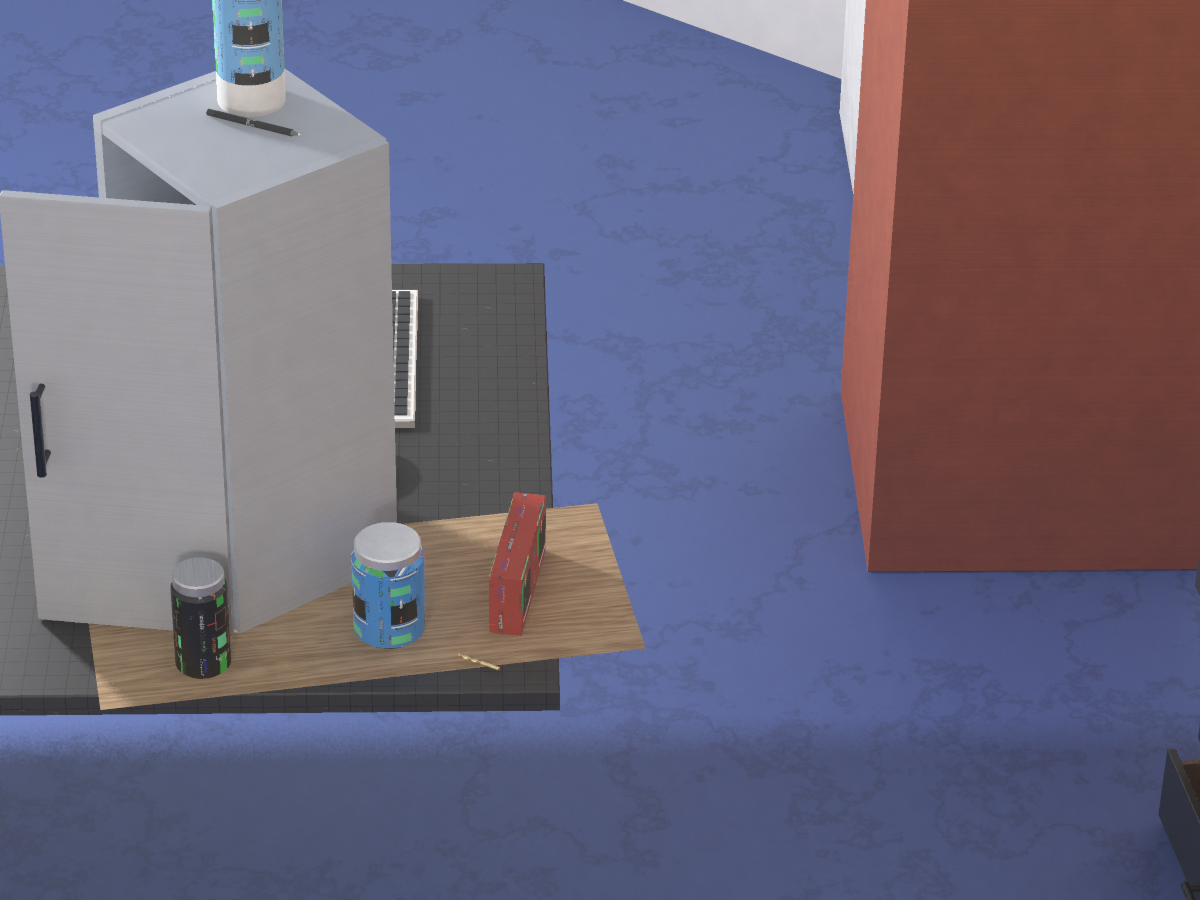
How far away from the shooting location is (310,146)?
13.203ft

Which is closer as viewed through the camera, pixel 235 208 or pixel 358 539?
pixel 235 208

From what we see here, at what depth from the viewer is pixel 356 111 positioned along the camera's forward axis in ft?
21.86

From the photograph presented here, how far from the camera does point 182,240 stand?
12.908 feet

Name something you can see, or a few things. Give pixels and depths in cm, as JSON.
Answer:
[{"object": "jar", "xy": [388, 585], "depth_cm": 417.1}, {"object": "pen", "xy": [251, 122], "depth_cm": 405.2}]

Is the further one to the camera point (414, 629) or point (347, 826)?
point (347, 826)

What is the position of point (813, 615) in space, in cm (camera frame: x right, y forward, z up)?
(31.9, 547.1, -24.7)

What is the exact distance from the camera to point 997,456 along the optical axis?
543.7 cm

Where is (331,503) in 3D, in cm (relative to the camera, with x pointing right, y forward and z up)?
(-31.1, 424.7, -6.2)

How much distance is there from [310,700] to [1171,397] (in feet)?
5.66

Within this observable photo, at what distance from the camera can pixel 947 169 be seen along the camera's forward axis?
16.882ft

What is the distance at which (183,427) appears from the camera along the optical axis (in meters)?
4.08

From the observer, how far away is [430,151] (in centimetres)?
655.2

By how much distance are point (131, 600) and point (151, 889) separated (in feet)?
2.77

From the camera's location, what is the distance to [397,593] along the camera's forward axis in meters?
4.18

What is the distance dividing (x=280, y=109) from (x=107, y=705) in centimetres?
70.0

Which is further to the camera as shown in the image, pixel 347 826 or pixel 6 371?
pixel 347 826

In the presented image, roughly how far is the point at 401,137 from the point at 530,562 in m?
2.44
